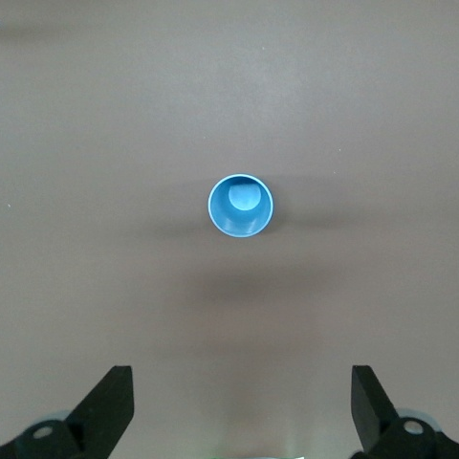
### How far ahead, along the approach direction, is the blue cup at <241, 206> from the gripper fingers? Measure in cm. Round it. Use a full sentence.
In the pointing direction, the distance still to close between the jaws and the blue cup at <241, 206> is 40 cm.

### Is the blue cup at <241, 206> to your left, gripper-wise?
yes

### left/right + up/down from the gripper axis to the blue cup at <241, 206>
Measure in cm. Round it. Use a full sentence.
To line the gripper up with the blue cup at <241, 206> in its own frame, it should move 3 cm to the left and 7 cm up.

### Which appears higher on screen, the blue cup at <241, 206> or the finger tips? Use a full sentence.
The blue cup at <241, 206> is higher in the image.

